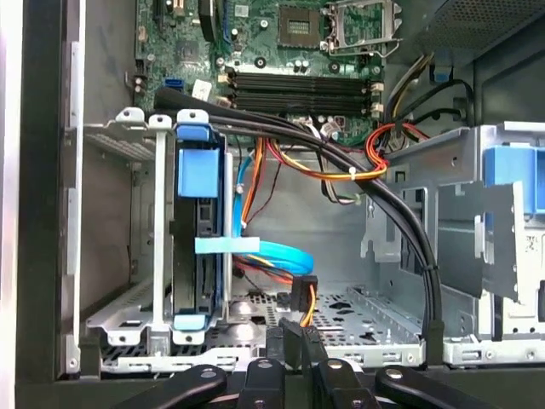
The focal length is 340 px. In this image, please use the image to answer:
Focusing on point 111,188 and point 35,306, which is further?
point 111,188

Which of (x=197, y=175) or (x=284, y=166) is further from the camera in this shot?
(x=284, y=166)

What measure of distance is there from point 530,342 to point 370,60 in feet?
0.903

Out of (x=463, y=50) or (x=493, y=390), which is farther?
(x=463, y=50)

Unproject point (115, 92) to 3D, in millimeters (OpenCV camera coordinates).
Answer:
(-131, -97, 279)

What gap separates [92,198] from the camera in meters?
0.243

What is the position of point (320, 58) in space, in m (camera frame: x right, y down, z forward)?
(0.048, -0.151, 0.337)

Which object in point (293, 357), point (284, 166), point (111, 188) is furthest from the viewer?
point (284, 166)

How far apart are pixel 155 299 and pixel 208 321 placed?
3.2cm

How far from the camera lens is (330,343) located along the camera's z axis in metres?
0.215

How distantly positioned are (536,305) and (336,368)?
0.545 ft

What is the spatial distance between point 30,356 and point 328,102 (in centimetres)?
30.0

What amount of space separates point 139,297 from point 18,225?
0.105m

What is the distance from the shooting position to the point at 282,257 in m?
0.185

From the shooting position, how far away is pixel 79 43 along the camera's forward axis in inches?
6.83

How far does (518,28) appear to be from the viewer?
0.933ft

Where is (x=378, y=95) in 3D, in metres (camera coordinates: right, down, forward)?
(0.105, -0.112, 0.332)

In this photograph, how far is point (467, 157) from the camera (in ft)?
0.689

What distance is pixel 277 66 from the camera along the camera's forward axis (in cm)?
33.3

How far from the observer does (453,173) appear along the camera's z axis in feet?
0.737

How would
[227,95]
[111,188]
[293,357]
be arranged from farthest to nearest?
1. [227,95]
2. [111,188]
3. [293,357]

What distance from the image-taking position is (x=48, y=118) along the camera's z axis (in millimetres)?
165

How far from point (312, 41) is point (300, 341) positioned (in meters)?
0.290
